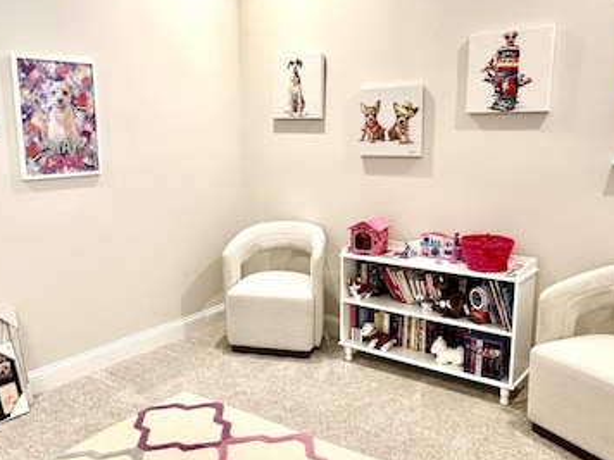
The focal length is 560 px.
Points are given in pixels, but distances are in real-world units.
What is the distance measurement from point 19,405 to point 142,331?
2.99ft

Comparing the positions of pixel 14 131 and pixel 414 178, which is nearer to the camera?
pixel 14 131

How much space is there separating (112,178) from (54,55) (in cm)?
73

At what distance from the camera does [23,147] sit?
2703mm

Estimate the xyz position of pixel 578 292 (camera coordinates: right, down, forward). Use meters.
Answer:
(1.20, 0.28, 2.66)

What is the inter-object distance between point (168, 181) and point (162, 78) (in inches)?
25.2

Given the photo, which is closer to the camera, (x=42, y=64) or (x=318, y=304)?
(x=42, y=64)

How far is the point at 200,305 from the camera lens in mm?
3866

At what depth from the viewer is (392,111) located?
3319 millimetres

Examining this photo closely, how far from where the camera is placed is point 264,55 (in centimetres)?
378

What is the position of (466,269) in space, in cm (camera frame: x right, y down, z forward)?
(78, 20, 290)

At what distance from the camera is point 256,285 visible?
3392mm

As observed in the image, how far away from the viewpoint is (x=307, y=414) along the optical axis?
271cm

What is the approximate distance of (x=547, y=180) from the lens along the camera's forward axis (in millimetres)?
2921

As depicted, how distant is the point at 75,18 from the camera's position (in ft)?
9.47

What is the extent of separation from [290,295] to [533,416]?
4.44 ft

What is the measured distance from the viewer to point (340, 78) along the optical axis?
349cm

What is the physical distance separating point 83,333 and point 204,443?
1.12m

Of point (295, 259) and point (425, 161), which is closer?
point (425, 161)

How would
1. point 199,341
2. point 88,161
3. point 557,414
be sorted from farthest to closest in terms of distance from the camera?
point 199,341
point 88,161
point 557,414

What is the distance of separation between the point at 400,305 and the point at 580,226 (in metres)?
0.97

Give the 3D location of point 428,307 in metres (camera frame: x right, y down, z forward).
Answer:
(0.64, 0.42, 3.12)

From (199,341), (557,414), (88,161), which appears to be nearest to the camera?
(557,414)
